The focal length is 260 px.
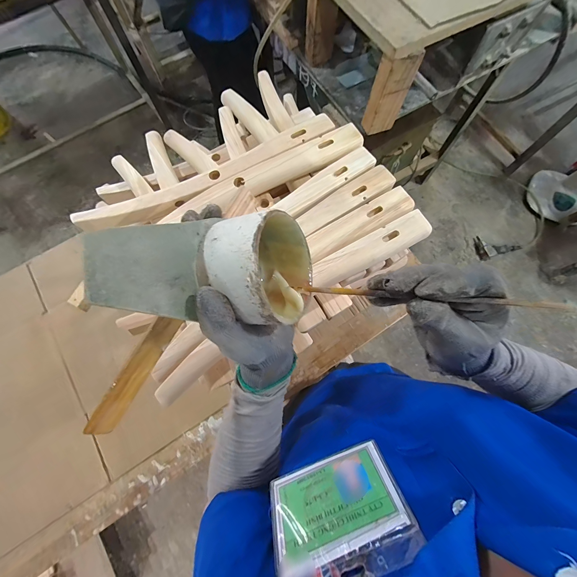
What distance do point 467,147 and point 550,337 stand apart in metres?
1.278

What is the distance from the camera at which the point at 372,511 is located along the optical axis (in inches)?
7.29

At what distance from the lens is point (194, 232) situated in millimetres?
171

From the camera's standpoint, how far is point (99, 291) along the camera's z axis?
0.120 meters

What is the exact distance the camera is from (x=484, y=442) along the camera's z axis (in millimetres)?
211

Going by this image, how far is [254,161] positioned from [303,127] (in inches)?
4.31

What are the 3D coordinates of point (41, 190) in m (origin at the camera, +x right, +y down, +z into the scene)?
(-1.676, -0.665, 1.763)

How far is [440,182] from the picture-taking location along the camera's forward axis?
5.408 ft

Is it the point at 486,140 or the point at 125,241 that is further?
the point at 486,140

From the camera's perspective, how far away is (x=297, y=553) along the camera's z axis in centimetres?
18.1

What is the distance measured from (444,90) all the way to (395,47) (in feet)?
1.247

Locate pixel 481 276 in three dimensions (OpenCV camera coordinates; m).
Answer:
(1.083, -0.065, 1.453)

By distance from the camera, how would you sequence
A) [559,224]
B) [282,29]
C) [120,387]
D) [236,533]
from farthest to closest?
[559,224] → [282,29] → [236,533] → [120,387]

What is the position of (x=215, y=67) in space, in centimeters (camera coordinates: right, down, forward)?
(-28.2, -85.0, 99.6)

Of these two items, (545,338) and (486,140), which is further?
(486,140)

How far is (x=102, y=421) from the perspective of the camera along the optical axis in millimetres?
187

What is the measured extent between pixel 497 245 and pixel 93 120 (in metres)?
2.920

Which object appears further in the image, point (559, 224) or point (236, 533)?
point (559, 224)

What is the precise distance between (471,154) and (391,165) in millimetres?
956

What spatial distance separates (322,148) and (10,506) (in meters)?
0.902

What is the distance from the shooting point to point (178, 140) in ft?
1.602

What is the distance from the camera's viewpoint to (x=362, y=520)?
0.183m

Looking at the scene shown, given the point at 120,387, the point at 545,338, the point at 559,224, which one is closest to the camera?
the point at 120,387
